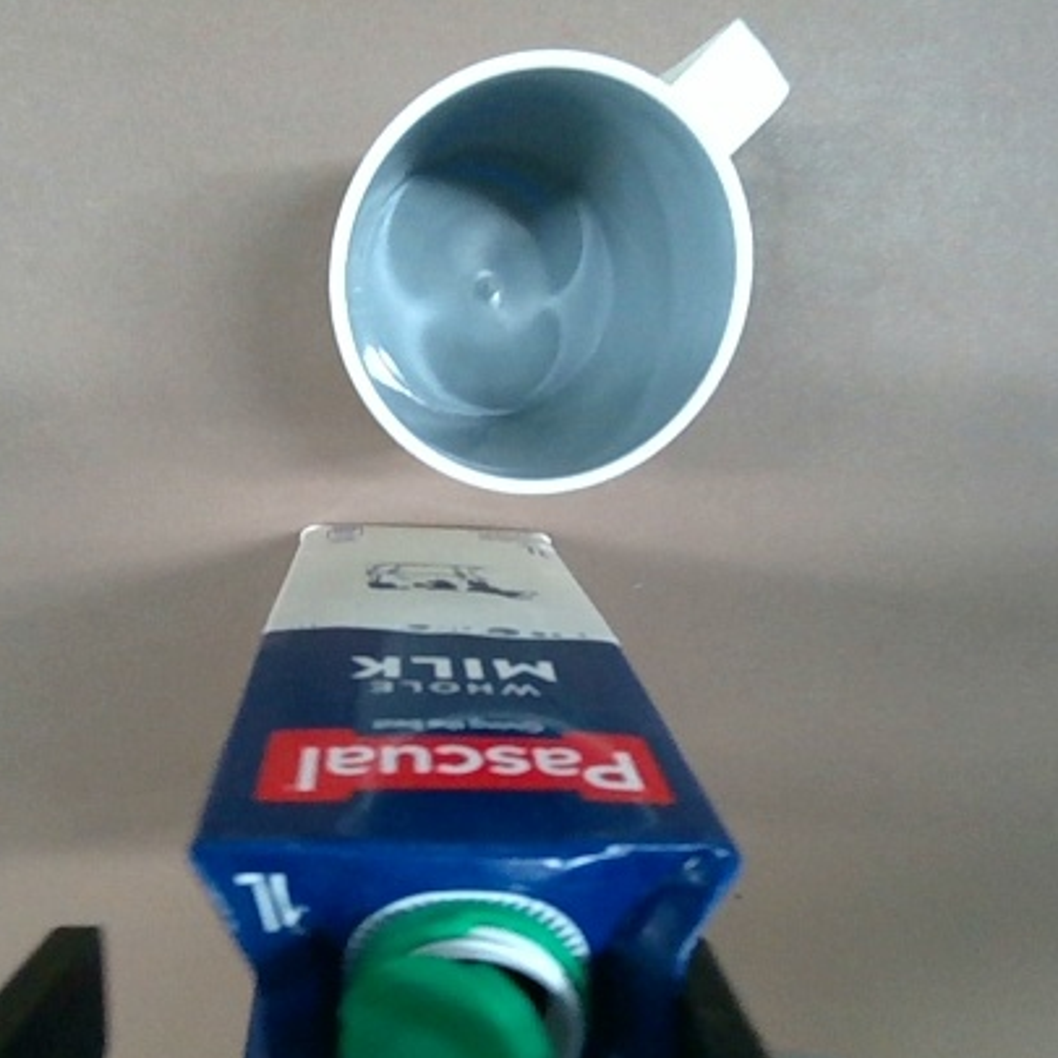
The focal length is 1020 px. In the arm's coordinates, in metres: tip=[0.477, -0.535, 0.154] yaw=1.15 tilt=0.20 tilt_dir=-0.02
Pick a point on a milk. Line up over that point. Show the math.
Milk: pixel (442, 842)
Where the gripper would land: (380, 997)
Error right in the picture ≈ 0.008 m
Error up in the picture ≈ 0.045 m
Picture right, in the arm's axes = (cos(yaw), sin(yaw)) = (cos(1.15), sin(1.15)) = (0.408, 0.913)
Picture up, in the arm's axes = (-sin(yaw), cos(yaw)) = (-0.913, 0.408)
Move = error right × picture right + error up × picture up = 0.008 × (0.408, 0.913) + 0.045 × (-0.913, 0.408) = (-0.038, 0.026) m
Goal = tip + move = (0.477, -0.535) + (-0.038, 0.026) = (0.439, -0.509) m
Length of the move = √((-0.038)² + 0.026²) = 0.046 m
Lined up already (within 0.02 m)? 0.046 ≥ 0.02, so no
